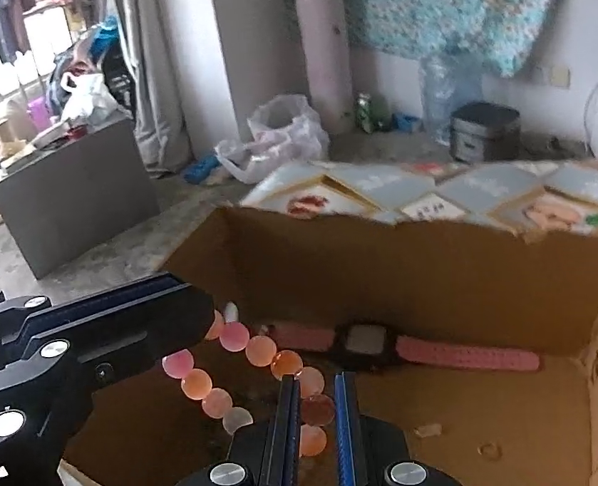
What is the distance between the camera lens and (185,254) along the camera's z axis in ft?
0.975

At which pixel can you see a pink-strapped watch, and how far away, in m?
[384,350], 0.309 m

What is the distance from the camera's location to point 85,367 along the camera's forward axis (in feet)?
0.297

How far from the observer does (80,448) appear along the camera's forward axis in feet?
0.665

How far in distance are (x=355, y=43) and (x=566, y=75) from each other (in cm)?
96.2

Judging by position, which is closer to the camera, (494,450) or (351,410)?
(351,410)

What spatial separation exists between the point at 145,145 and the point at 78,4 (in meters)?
1.396

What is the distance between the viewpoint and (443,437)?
0.835 ft

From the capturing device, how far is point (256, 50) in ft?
5.749

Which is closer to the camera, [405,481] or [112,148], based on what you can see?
[405,481]

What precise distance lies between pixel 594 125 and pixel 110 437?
6.477ft

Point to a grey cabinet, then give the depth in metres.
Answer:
(70,193), 1.361 metres

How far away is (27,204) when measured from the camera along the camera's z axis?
1.273m

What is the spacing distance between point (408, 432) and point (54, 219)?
1.451 meters

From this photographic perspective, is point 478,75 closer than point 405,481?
No

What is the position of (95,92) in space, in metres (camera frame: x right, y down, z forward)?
(-0.755, -0.571, 1.440)

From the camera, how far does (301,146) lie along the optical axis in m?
1.620

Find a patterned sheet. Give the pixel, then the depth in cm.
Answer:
(455, 204), 49.4 cm

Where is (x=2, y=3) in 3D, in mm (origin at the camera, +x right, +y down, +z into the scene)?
(-1288, -1065, 1364)

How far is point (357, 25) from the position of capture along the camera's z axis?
1823 millimetres
